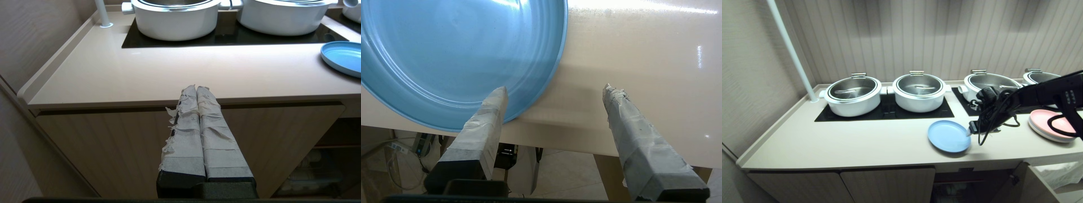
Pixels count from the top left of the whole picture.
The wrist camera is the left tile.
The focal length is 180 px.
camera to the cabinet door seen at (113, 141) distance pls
Along the camera's viewing axis, the cabinet door seen at (113, 141) is 21.5 inches out.

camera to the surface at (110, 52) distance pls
Along the camera's viewing axis, the surface at (110, 52) is 24.2 inches out.

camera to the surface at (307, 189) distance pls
Along the camera's viewing axis, the surface at (307, 189) is 39.8 inches out.

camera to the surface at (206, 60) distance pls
Along the camera's viewing axis, the surface at (206, 60) is 22.5 inches out.

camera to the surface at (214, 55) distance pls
Along the camera's viewing axis, the surface at (214, 55) is 23.5 inches out.

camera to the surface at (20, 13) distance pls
Along the camera's viewing axis, the surface at (20, 13) is 19.5 inches out.

